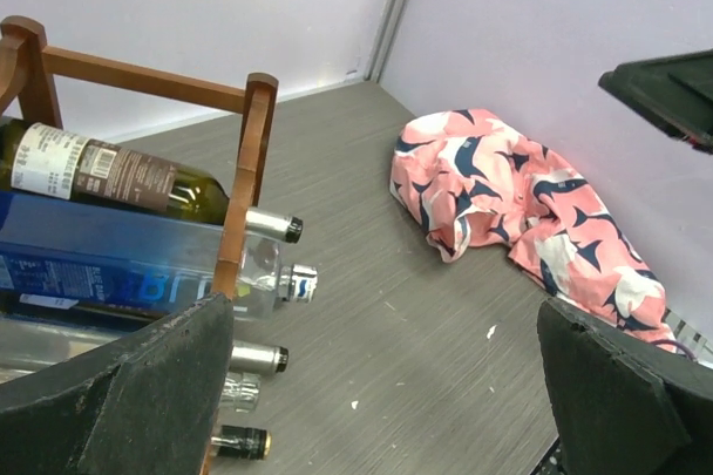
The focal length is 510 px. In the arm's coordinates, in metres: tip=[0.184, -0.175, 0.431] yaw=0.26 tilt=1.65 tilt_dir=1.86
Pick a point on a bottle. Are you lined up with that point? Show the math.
Bottle: at (34, 158)
Where the gripper would land if it went straight down: below the picture
Offset right in the picture ≈ -0.251 m
Offset up in the picture ≈ 0.258 m
Picture right, in the arm's axes = (cos(yaw), sin(yaw)) = (cos(0.26), sin(0.26)) = (0.966, 0.257)
Picture up, in the arm's axes = (-sin(yaw), cos(yaw)) = (-0.257, 0.966)
Move = offset right · picture right + offset up · picture up = -0.251 · (0.966, 0.257) + 0.258 · (-0.257, 0.966) = (-0.309, 0.185) m
Goal = tip + move = (0.184, -0.175) + (-0.309, 0.185) = (-0.125, 0.010) m
Distance to move = √((-0.309)² + 0.185²) = 0.360 m
Lined up (within 0.02 m)? 0.360 ≥ 0.02, so no
